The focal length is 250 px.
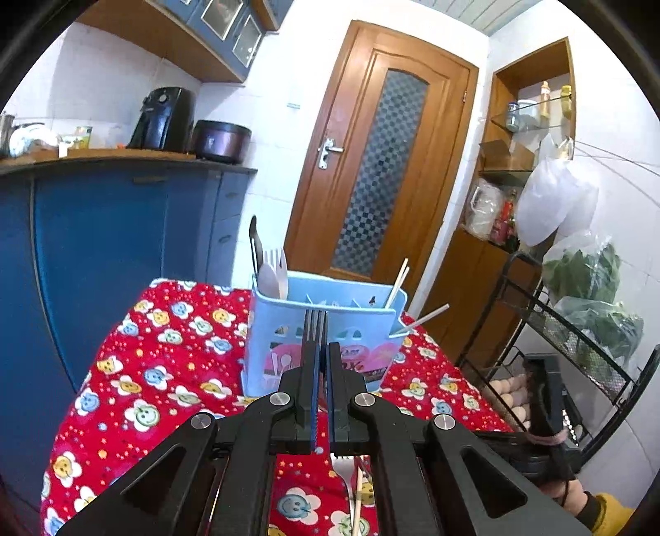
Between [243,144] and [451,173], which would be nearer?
[243,144]

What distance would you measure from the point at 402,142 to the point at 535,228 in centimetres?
94.9

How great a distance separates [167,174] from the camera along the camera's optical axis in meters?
0.59

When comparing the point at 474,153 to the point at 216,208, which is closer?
the point at 216,208

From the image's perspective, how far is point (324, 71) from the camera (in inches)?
43.11

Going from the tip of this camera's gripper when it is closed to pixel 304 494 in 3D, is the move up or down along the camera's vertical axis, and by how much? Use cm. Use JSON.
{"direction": "down", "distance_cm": 15.6}

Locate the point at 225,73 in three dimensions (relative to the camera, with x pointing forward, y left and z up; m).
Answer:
(0.955, 0.538, 1.135)

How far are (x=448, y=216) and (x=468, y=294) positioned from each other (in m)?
0.58

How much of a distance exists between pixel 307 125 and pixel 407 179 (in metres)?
0.65

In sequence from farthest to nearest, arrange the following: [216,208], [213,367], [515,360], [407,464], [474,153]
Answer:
[474,153]
[216,208]
[515,360]
[213,367]
[407,464]

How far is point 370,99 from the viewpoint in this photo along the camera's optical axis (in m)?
1.14

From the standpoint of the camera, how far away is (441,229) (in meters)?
1.42

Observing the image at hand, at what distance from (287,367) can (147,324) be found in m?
0.24

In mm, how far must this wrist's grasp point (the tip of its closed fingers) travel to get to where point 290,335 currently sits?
113

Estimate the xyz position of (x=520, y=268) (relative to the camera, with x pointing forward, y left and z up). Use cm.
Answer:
(73.9, -72.0, 5.2)

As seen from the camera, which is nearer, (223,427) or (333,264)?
(223,427)

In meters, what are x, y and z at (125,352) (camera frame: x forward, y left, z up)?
(0.249, 0.261, -0.092)

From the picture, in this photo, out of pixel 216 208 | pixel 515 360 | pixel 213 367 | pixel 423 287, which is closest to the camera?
pixel 213 367

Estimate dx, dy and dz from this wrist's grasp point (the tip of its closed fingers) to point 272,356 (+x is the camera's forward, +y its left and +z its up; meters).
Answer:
(0.112, 0.052, -0.039)

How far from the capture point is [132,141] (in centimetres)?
62.0

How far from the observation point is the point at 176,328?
13.24 inches

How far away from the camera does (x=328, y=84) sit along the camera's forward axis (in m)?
1.11

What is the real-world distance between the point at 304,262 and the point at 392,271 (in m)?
0.54

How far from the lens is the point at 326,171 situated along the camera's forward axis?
1310 millimetres

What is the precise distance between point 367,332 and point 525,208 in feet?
2.34

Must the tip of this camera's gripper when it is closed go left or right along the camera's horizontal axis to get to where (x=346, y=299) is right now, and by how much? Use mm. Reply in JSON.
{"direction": "right", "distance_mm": 27}

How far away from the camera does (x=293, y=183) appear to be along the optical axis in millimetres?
1364
